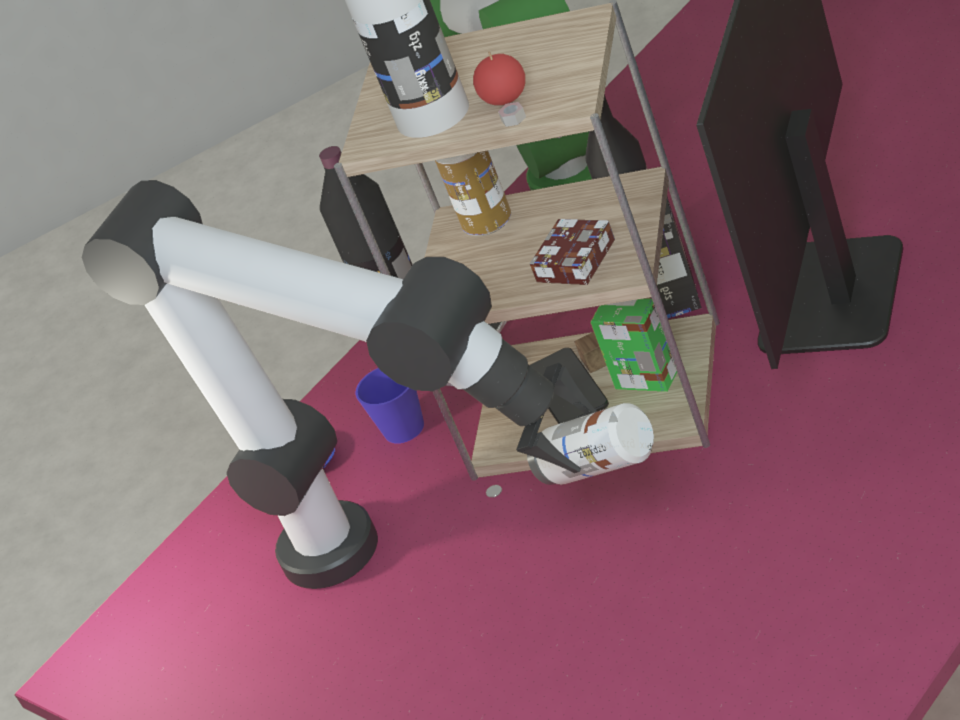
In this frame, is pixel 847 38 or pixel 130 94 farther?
pixel 130 94

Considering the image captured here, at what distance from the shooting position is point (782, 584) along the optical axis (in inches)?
96.67

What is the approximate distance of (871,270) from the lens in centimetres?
281.6

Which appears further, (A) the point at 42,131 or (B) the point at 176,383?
(A) the point at 42,131

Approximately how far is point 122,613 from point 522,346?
0.639 m

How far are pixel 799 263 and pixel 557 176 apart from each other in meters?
0.595

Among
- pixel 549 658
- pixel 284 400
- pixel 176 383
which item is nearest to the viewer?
pixel 549 658

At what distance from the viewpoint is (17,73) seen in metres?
5.022

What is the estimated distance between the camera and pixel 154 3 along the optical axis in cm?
507.3

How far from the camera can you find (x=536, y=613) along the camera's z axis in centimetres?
254.5

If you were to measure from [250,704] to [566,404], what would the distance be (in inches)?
22.13

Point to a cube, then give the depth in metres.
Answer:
(590,352), 2.805 metres

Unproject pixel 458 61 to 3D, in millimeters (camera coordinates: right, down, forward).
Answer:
(-26, -355, 2557)

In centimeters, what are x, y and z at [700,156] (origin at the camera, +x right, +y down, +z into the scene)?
(32.4, -29.9, 315.5)

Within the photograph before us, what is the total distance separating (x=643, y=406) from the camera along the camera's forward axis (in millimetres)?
2740

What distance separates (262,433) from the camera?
257.4 centimetres

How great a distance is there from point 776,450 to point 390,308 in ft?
2.026

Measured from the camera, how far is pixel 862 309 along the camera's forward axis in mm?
2762

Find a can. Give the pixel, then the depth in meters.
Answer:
[475, 192], 2.658 meters
